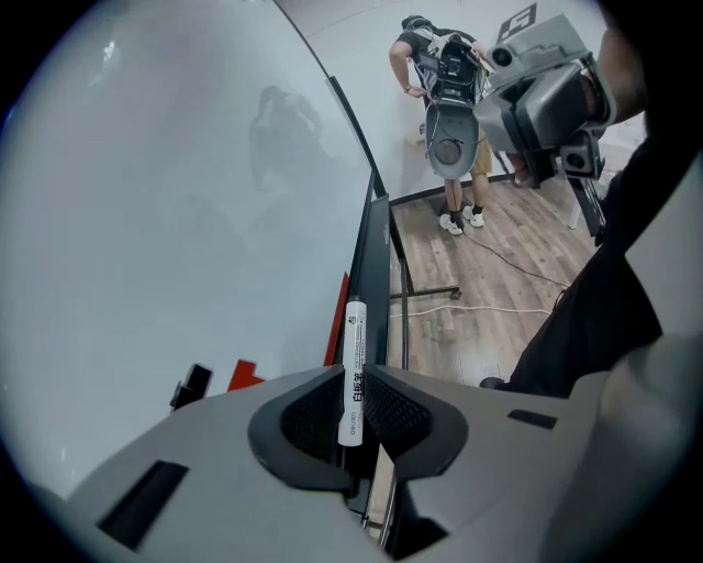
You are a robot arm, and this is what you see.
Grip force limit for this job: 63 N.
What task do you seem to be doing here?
You seem to be picking up or placing a white marker at the whiteboard's ledge.
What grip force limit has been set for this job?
The grip force limit is 63 N.
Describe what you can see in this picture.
A gripper's dark fingertips are around a white marker with Chinese writing beside a large whiteboard, while a person wearing equipment on their back stands farther off and another person's arm holds a grey device on the right.
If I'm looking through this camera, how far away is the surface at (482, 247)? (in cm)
The surface at (482, 247) sits about 109.0 cm away.
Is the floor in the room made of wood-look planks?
Yes, the floor has a wood-plank look.
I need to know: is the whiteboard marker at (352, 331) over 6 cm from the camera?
yes
